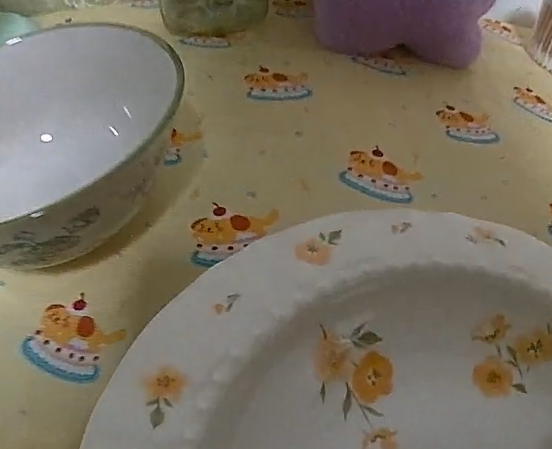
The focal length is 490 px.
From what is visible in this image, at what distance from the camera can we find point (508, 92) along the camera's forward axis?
311mm

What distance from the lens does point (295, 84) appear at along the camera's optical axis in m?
0.29

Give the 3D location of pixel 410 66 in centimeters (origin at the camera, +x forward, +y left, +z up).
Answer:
(31.5, -9.3, 11.1)

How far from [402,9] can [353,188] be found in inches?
5.48

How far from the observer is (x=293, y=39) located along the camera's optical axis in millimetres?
326

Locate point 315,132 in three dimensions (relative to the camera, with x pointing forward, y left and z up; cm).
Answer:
(26.0, -2.2, 5.0)

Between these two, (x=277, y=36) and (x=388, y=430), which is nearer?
(x=388, y=430)

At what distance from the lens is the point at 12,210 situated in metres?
0.19

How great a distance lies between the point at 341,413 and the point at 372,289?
0.04 m

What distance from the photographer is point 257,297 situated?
130 millimetres

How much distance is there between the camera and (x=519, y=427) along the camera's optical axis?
0.448 feet

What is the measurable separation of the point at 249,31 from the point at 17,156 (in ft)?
0.64

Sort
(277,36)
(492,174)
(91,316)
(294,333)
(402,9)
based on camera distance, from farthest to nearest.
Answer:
(277,36), (402,9), (492,174), (91,316), (294,333)

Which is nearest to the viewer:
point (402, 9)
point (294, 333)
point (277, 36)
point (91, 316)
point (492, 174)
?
point (294, 333)

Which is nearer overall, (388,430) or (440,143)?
(388,430)

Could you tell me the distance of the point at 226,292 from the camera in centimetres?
13.1

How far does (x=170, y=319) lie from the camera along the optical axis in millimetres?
123

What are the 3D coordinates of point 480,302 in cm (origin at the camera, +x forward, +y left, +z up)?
(14.7, -6.7, -2.2)

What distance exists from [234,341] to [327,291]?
3.1 cm

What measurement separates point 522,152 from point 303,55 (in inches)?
5.90

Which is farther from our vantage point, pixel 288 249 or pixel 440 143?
pixel 440 143

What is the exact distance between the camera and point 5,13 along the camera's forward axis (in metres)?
0.36

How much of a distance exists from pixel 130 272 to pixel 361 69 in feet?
0.66
